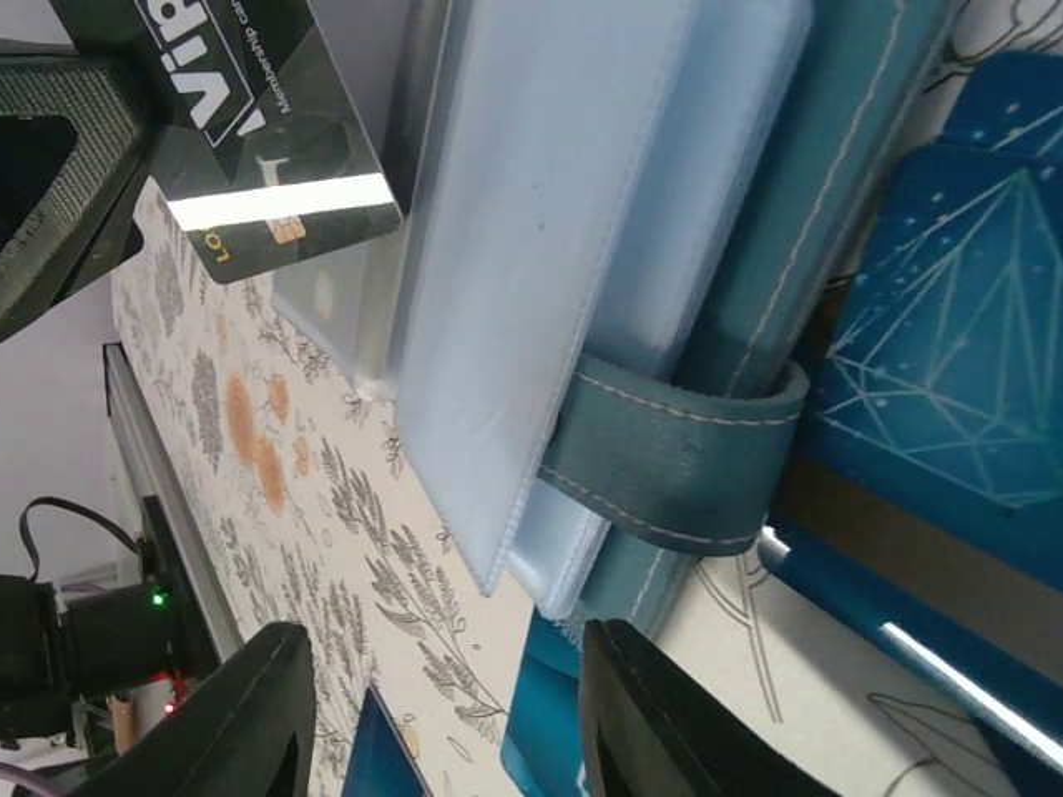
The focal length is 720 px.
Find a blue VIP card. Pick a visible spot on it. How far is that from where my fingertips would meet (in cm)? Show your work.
Where the fingertips would meet: pixel (456, 658), depth ≈ 9.5 cm
Blue VIP card: pixel (974, 414), depth ≈ 7.2 cm
Ahead = object depth - fingertip depth = 7.2 - 9.5 = -2.3 cm
Right of the fingertips ≈ 5.2 cm
Down from the fingertips ≈ -3.3 cm
Straight-line distance = √(ahead² + right² + down²) = √((-2.3)² + 5.2² + (-3.3)²) = 6.6 cm
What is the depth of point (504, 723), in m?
0.159
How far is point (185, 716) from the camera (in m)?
0.066
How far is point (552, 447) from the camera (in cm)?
10.7
